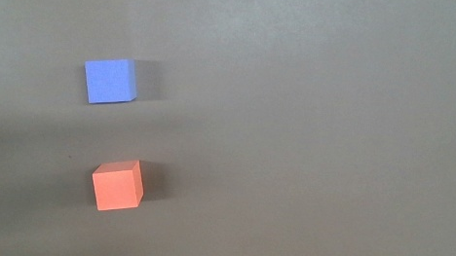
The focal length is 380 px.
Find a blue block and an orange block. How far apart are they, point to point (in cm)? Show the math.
Blue block: pixel (110, 77), depth ≈ 54.2 cm
Orange block: pixel (118, 189), depth ≈ 57.5 cm
Offset across the image ≈ 16.6 cm
Depth offset = 57.5 - 54.2 = 3.3 cm
Total distance = √(offset across the image² + depth offset²) = √(16.6² + 3.3²) = 16.9 cm
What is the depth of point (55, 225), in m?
0.651
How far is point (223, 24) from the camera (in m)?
0.596
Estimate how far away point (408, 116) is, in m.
0.639
